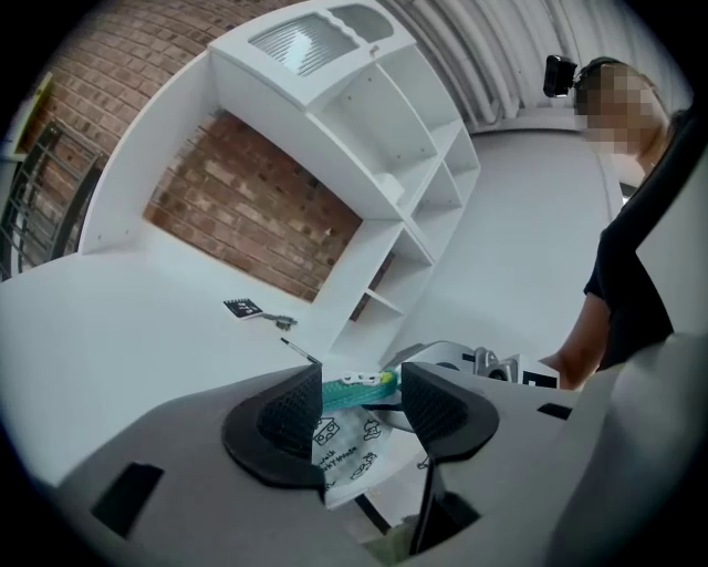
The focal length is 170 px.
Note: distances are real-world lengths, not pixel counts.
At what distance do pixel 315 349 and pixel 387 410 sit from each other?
45.0 centimetres

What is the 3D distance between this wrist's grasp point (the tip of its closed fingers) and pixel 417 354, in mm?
52

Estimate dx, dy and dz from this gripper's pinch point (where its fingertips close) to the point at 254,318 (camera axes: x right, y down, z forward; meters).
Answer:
(-0.318, 0.058, 0.341)

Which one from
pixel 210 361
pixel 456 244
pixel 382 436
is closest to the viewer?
pixel 382 436

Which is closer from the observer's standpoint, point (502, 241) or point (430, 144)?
point (430, 144)

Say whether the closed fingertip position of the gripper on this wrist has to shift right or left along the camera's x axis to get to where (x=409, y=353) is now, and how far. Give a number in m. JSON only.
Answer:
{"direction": "right", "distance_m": 0.038}

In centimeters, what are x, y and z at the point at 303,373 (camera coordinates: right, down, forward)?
(-2.8, 4.7, 7.7)

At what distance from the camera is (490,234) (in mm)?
740

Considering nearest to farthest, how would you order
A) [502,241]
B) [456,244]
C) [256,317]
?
[256,317] < [502,241] < [456,244]

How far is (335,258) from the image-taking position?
0.772 m

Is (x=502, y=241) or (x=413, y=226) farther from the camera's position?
(x=502, y=241)

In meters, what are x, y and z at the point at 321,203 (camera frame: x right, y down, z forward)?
(-0.153, -0.325, 0.648)

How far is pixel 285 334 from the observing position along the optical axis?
0.482m

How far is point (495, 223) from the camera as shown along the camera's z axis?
0.740 metres

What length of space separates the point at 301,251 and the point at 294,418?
2.203ft

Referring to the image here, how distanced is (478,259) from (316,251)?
2.599 feet

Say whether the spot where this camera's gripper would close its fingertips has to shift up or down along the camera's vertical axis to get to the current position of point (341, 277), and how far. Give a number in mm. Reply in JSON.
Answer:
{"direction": "up", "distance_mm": 68}

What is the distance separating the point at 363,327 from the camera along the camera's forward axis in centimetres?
78.9

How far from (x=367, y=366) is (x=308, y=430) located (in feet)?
1.967

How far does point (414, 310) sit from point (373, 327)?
269 millimetres

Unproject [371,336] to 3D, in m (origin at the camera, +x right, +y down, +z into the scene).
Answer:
(0.058, 0.248, 0.736)

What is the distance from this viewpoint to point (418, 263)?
730mm

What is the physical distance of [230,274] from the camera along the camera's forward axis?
473 millimetres

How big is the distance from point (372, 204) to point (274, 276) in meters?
0.466

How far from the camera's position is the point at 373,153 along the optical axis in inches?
24.41

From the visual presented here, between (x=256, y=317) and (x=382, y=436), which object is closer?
(x=382, y=436)

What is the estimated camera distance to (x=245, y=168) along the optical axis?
0.451m
